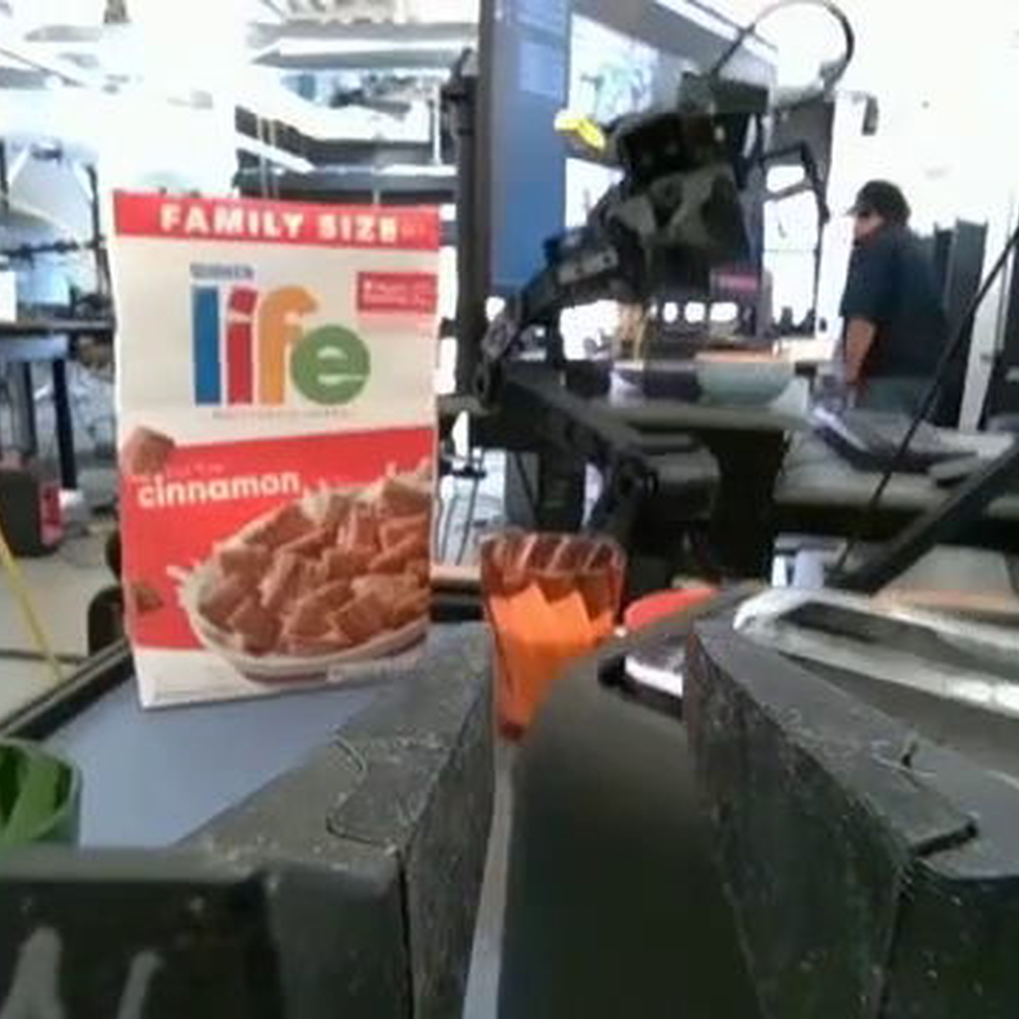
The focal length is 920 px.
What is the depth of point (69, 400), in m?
4.173
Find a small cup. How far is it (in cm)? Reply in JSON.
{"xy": [553, 576], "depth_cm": 52.5}
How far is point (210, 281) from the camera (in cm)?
53.3
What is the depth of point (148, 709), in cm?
59.1
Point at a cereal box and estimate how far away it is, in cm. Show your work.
Position in the image: (275, 292)
Edges: (275, 202), (275, 689)
Apparent size = 689 − 202 = 487 px
Physical size ≈ 30.8 cm
Distance = focal length × physical size ÷ apparent size = 920 × 30.8 ÷ 487 = 58.2 cm
